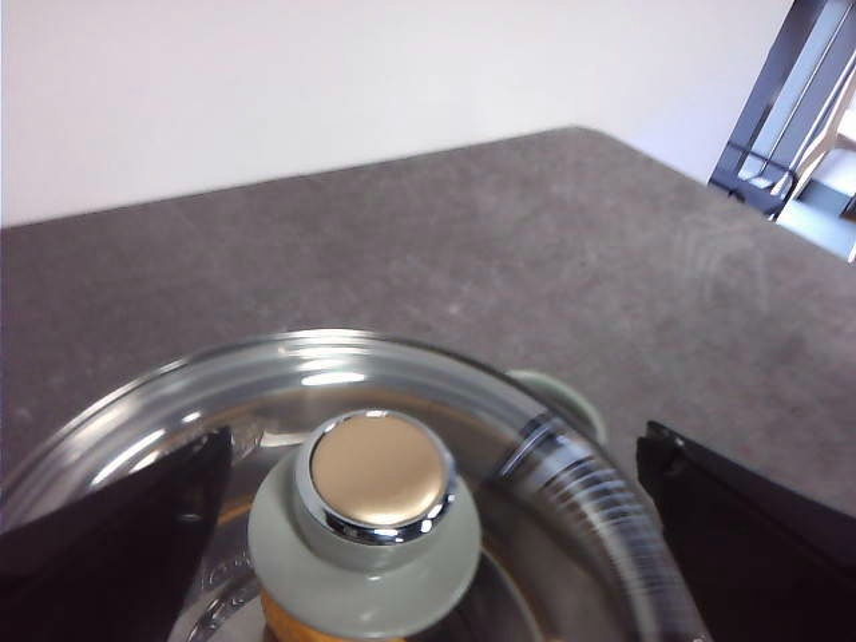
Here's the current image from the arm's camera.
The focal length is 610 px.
<question>How far sideways must you move the gripper to be aligned with the knob at pixel x=365, y=524?</question>
<answer>Left 0.8 in</answer>
<question>Where does the knob at pixel x=365, y=524 lie vertically with respect to the gripper's line of approach, according to the wrist camera?
1) up 1.5 in
2) down 1.5 in</question>
<answer>2) down 1.5 in</answer>
<question>Robot, how far forward along the gripper's axis is the knob at pixel x=365, y=524 from your fingertips?</question>
<answer>0.8 in</answer>
